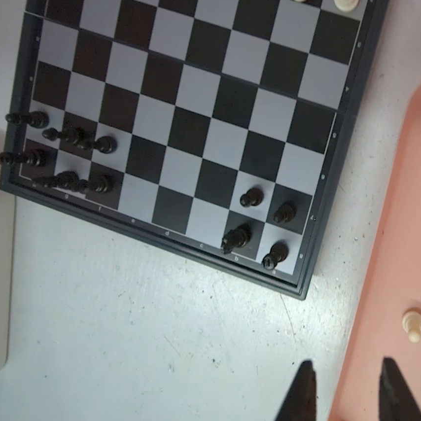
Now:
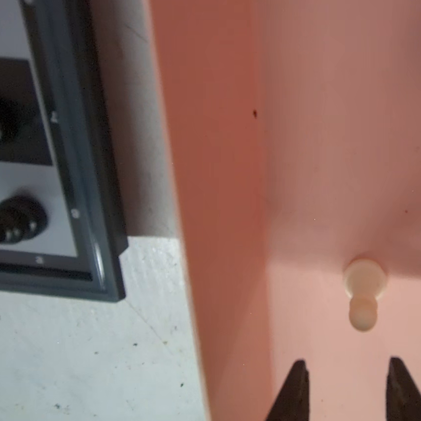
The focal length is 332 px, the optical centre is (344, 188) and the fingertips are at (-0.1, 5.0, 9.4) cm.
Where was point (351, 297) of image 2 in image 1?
[405, 330]
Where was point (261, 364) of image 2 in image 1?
[350, 355]
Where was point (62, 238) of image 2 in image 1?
[290, 265]
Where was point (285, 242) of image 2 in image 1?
[377, 293]
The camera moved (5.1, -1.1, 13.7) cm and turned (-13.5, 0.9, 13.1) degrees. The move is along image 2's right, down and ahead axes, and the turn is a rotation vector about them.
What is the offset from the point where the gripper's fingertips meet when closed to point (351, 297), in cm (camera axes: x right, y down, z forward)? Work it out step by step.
Match in image 1: (405, 330)
Lens distortion: small, but non-square pixels can throw off triangulation
Depth ≈ 12.0 cm
Right of the camera ≈ 0.2 cm
Down from the camera ≈ 3.7 cm
Offset = (right, down, depth) − fingertips = (0.2, 3.7, 12.0) − (-0.1, 5.0, 9.4) = (0.3, -1.3, 2.6) cm
If I closed now, would that point be between the fingertips? no
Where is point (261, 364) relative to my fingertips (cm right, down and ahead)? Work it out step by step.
Match in image 1: (350, 355)
Lens distortion: small
With the camera's turn undone = (350, 355) rotated by (13.5, -0.9, -13.1) degrees = (371, 262)
Parallax in x = 371 − 261 = 110 px
Pixels from centre = 371 − 344 = 27 px
Depth = (focal length × move right − pixels from centre × move ahead) / parallax = (332 × 5.1 − 27 × 13.7) / 110 = (1693.2 − 369.9) / 110 = 1323.3 / 110 = 12.0 cm
Right of the camera ≈ -3.0 cm
Down from the camera ≈ 5.9 cm
Offset = (right, down, depth) − fingertips = (-3.0, 5.9, 12.0) − (-0.1, 5.0, 9.4) = (-2.9, 0.9, 2.6) cm
If I closed now, would that point be between the fingertips? no
